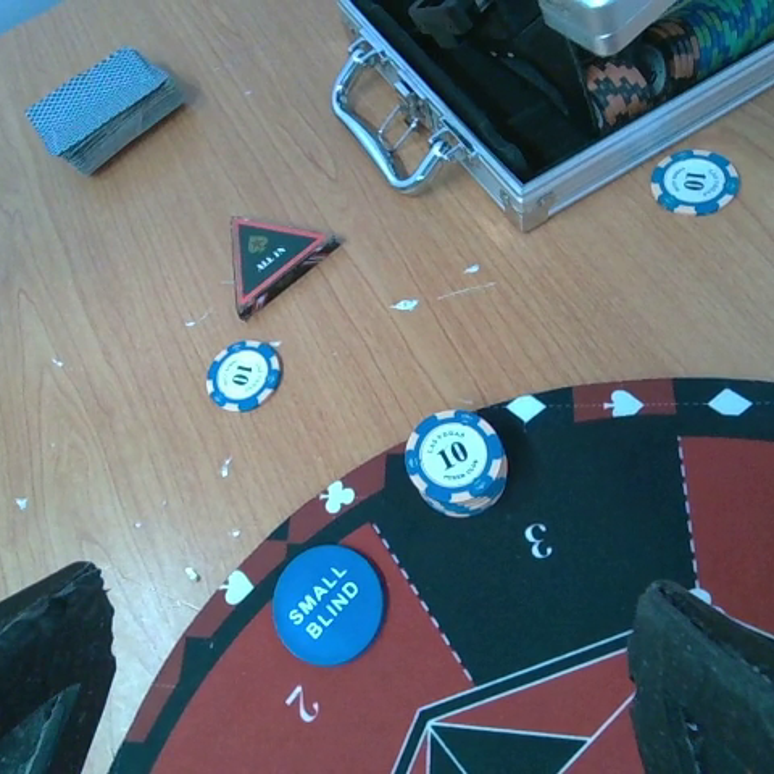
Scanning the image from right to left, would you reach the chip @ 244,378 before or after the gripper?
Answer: after
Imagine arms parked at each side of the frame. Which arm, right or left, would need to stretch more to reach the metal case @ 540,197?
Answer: left
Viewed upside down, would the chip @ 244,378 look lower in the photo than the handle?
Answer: no
